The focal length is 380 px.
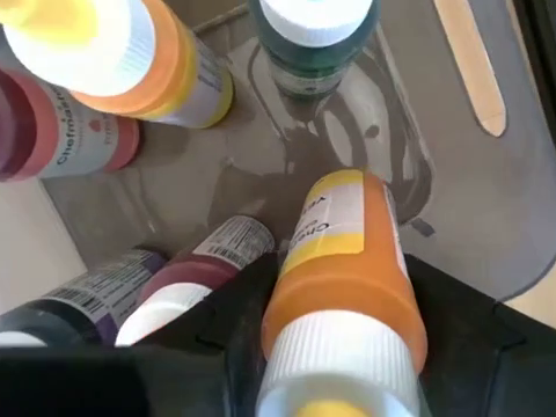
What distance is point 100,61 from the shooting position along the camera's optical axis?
0.086 meters

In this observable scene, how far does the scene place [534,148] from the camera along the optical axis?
169mm

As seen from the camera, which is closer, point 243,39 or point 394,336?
point 394,336

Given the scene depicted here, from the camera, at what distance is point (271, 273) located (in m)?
0.092

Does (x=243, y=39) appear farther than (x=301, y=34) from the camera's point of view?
Yes

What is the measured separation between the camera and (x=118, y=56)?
0.285 feet

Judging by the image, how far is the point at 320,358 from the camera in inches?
2.42

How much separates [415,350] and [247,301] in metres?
0.034

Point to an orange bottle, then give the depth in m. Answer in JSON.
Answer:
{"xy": [342, 272], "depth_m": 0.074}

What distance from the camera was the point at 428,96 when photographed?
171mm

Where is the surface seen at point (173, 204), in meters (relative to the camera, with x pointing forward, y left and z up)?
(0.191, 0.052, 0.002)

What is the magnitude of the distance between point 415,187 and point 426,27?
2.90 inches

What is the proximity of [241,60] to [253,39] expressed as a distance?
1.1 centimetres

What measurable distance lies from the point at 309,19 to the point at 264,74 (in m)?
0.104

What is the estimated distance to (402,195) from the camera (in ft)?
0.588

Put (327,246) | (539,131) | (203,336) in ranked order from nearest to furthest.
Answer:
(203,336), (327,246), (539,131)

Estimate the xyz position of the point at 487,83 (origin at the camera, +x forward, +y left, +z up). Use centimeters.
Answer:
(16.7, -9.7, 5.8)

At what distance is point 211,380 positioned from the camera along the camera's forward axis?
0.054 metres
